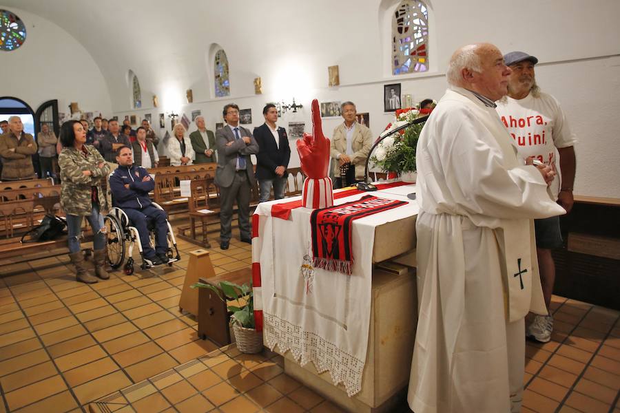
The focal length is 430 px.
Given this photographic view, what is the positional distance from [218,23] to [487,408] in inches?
361

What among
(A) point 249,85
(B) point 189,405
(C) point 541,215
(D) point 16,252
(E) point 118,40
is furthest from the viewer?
(E) point 118,40

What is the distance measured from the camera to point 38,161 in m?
13.6

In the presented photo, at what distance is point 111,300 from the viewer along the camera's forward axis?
4109mm

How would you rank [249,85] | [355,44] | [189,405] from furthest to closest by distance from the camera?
[249,85]
[355,44]
[189,405]

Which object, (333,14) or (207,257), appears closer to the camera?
(207,257)

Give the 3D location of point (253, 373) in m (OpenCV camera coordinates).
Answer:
(-0.34, 1.00, 2.58)

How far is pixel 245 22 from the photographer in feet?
28.4

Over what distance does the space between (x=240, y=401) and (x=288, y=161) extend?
4.11m

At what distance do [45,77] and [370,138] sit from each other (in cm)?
1260

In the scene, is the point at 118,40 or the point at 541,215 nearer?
the point at 541,215

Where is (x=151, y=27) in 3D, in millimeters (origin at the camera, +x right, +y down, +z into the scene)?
(-3890, -4399, 10633)

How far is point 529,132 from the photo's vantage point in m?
2.78

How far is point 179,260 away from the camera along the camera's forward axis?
5.13m

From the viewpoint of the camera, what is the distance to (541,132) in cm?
277

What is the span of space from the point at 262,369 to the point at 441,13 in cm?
504

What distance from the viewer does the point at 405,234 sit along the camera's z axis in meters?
2.05

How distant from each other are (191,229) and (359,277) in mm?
4638

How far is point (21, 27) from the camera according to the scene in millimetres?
13281

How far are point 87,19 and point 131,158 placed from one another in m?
9.66

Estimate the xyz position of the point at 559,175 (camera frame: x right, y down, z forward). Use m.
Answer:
(1.79, -0.23, 3.11)

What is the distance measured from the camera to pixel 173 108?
12.1m
